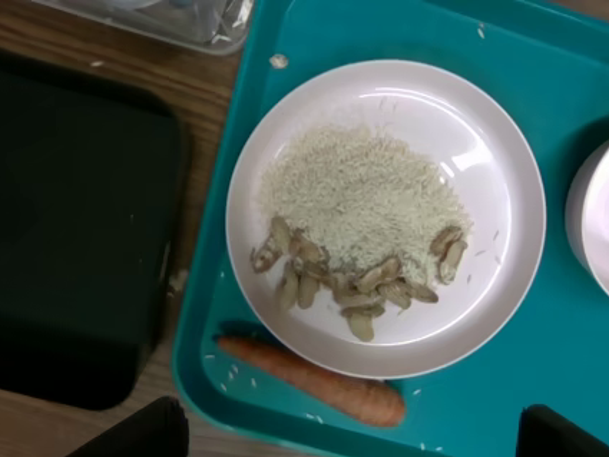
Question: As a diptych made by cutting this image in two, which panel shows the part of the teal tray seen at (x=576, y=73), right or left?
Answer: right

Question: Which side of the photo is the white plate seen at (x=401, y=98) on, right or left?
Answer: right

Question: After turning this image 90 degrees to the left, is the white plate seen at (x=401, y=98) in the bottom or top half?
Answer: top

